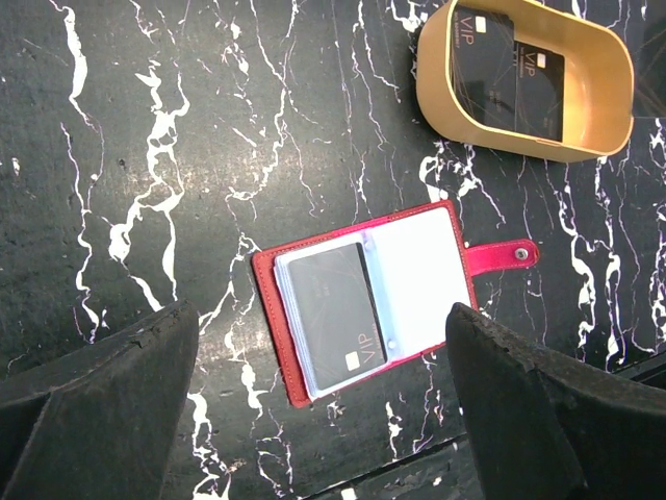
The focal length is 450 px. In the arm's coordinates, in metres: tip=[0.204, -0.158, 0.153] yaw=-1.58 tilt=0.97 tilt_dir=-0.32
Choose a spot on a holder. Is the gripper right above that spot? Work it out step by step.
Holder: pixel (420, 260)
Going straight down, the gripper lands at: (230, 287)
Offset right in the image ≈ 0.132 m
Offset up in the image ≈ 0.017 m
Image right, in the arm's axes = (cos(yaw), sin(yaw)) = (cos(-1.58), sin(-1.58)) = (-0.009, -1.000)
Image up, in the arm's axes = (-sin(yaw), cos(yaw)) = (1.000, -0.009)
Move = offset right × image right + offset up × image up = 0.132 × (-0.009, -1.000) + 0.017 × (1.000, -0.009) = (0.016, -0.132) m
Goal = tip + move = (0.204, -0.158) + (0.016, -0.132) = (0.220, -0.290) m
Distance to move = √(0.016² + (-0.132)²) = 0.133 m
Lined up (within 0.02 m)? 0.133 ≥ 0.02, so no
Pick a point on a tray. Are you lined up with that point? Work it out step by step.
Tray: pixel (437, 94)
Going straight down, the gripper lands at: (230, 287)
Offset right in the image ≈ 0.130 m
Offset up in the image ≈ 0.128 m
Image right, in the arm's axes = (cos(yaw), sin(yaw)) = (cos(-1.58), sin(-1.58)) = (-0.009, -1.000)
Image up, in the arm's axes = (-sin(yaw), cos(yaw)) = (1.000, -0.009)
Move = offset right × image right + offset up × image up = 0.130 × (-0.009, -1.000) + 0.128 × (1.000, -0.009) = (0.127, -0.131) m
Goal = tip + move = (0.204, -0.158) + (0.127, -0.131) = (0.331, -0.289) m
Distance to move = √(0.127² + (-0.131)²) = 0.182 m
Lined up (within 0.02 m)? 0.182 ≥ 0.02, so no
